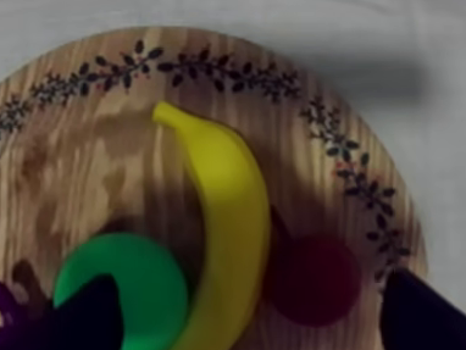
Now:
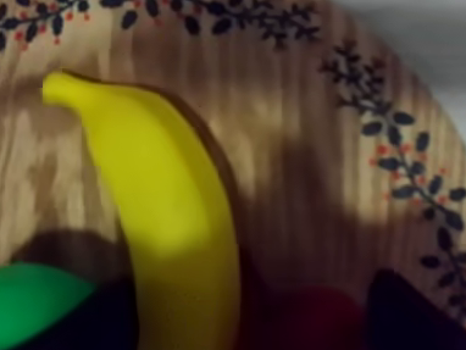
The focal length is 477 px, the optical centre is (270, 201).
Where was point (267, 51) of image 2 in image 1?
[267, 103]
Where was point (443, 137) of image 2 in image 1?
[378, 156]
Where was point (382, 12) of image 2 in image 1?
[339, 77]
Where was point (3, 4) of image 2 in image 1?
[85, 62]
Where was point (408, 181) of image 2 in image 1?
[355, 184]
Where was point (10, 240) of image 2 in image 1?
[87, 228]
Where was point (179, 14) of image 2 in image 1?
[211, 78]
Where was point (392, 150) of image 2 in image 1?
[345, 165]
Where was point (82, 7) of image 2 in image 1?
[144, 70]
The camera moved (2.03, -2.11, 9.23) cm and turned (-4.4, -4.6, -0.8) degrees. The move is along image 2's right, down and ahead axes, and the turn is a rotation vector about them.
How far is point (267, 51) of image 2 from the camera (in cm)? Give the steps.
Match in image 1: (267, 103)
Lens distortion: too large to triangulate
Depth ≈ 15.6 cm
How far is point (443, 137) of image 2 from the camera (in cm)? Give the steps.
Match in image 1: (378, 156)
Lens distortion: too large to triangulate
Depth ≈ 15.7 cm
